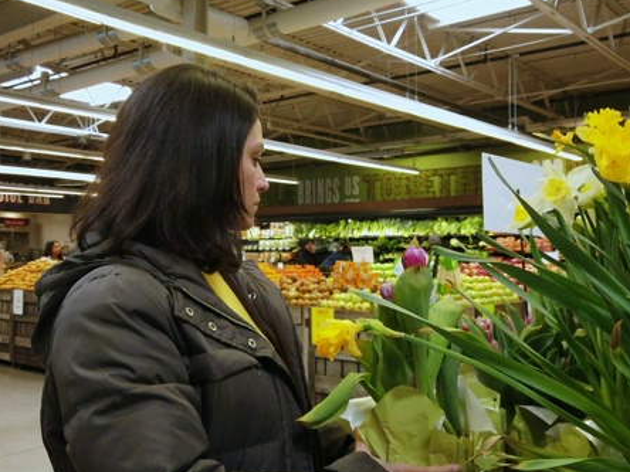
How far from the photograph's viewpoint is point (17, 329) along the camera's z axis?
817 centimetres

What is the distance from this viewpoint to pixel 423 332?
91cm

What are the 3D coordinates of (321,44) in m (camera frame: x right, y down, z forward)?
(0.08, -2.33, 8.70)

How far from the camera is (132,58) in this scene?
8111mm

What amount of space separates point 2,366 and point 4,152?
33.8 ft

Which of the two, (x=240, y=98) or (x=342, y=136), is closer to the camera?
(x=240, y=98)

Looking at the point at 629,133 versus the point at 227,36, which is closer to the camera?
the point at 629,133

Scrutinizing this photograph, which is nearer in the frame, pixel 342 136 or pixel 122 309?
pixel 122 309

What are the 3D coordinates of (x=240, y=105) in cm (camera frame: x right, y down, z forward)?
(-12, -21, 115)

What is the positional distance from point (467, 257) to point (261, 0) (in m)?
5.95

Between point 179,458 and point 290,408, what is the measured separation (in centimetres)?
25

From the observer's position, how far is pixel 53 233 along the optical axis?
20969mm

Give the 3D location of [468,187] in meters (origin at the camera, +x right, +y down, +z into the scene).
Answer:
(2.90, -0.91, 13.49)

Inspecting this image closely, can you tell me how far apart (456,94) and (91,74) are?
5.87 meters

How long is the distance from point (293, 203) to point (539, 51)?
27.2 ft

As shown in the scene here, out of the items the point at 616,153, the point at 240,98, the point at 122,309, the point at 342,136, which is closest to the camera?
the point at 616,153

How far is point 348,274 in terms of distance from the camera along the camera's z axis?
647 centimetres

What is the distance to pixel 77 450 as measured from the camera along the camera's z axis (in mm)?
890

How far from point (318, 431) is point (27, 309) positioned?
773 centimetres

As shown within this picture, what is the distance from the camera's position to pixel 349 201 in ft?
46.4

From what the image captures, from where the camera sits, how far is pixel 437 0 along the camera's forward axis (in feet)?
22.4

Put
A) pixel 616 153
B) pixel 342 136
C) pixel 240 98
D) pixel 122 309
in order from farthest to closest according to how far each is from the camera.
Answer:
pixel 342 136 > pixel 240 98 > pixel 122 309 > pixel 616 153

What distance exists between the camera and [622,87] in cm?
1120
